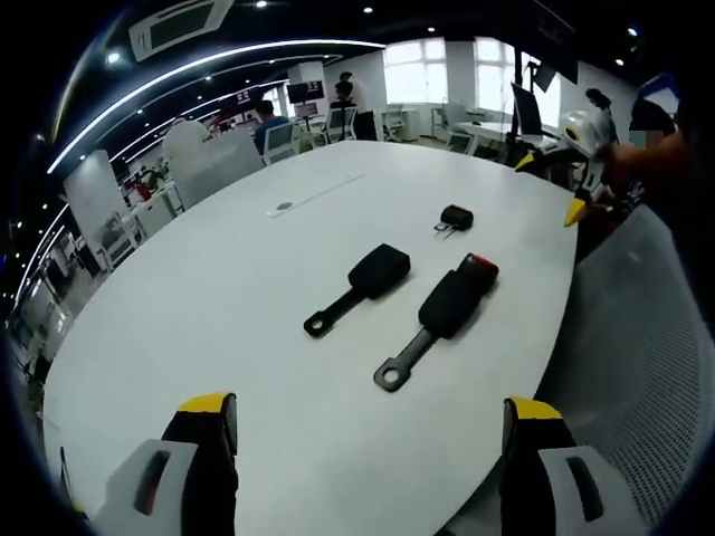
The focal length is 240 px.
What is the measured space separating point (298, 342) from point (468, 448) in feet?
0.70

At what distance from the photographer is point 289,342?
10.33 inches

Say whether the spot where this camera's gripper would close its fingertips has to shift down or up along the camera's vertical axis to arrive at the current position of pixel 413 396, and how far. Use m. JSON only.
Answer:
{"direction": "down", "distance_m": 0.048}

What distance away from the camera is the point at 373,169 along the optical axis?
65.7 cm

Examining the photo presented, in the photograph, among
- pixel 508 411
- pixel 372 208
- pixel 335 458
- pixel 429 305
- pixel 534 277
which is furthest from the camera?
pixel 372 208

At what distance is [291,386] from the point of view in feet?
0.73

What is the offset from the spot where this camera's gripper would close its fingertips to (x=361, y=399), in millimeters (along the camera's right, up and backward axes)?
(-8, -51, -92)

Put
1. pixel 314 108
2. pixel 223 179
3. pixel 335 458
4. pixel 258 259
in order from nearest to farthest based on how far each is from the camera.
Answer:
pixel 335 458 < pixel 258 259 < pixel 223 179 < pixel 314 108

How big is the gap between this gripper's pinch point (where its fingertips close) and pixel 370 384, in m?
0.11

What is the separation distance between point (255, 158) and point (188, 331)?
1.03 meters

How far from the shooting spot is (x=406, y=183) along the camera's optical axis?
21.64 inches

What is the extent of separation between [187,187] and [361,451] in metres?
1.18

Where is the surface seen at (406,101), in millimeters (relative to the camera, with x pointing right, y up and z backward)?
(773, 3546, -3529)

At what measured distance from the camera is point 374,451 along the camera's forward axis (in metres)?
0.17

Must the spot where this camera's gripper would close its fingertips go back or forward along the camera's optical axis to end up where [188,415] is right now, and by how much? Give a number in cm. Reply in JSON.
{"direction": "back", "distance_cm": 5.1}

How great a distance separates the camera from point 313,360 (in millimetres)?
243

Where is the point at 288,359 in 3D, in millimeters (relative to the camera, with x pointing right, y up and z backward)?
(-86, -84, -246)

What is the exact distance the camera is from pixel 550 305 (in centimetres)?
25.1

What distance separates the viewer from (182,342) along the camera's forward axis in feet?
0.89

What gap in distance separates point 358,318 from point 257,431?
172 mm

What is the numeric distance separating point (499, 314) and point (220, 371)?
35.0cm

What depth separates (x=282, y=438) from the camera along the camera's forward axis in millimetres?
182

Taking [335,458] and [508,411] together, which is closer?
[508,411]

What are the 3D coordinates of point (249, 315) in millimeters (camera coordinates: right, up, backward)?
(-161, -43, -298)

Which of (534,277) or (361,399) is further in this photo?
(534,277)

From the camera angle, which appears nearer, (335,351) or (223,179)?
(335,351)

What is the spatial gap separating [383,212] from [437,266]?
181 mm
